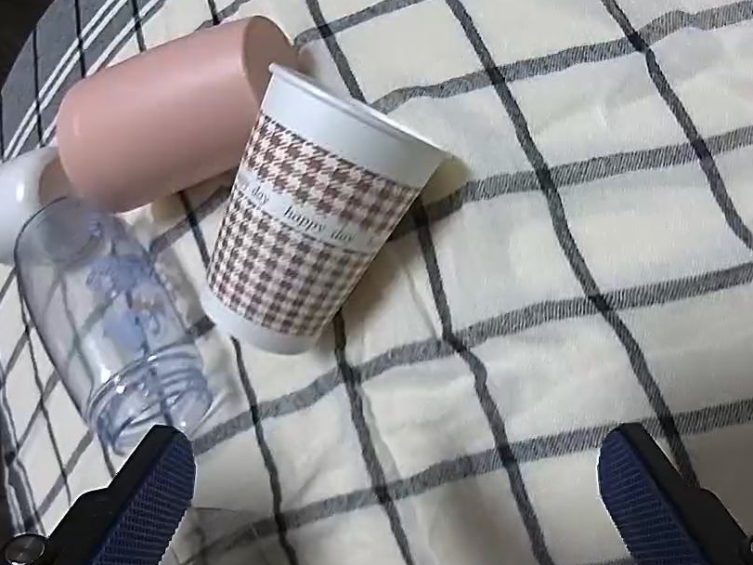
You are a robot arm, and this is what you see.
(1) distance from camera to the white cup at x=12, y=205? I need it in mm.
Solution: 269 millimetres
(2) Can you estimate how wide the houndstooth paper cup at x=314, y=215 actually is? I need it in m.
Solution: 0.057 metres
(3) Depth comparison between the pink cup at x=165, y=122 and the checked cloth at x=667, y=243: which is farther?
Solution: The pink cup
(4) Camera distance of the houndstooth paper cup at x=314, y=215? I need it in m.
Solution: 0.185 metres
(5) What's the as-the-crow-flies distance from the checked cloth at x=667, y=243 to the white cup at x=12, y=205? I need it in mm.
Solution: 322 millimetres
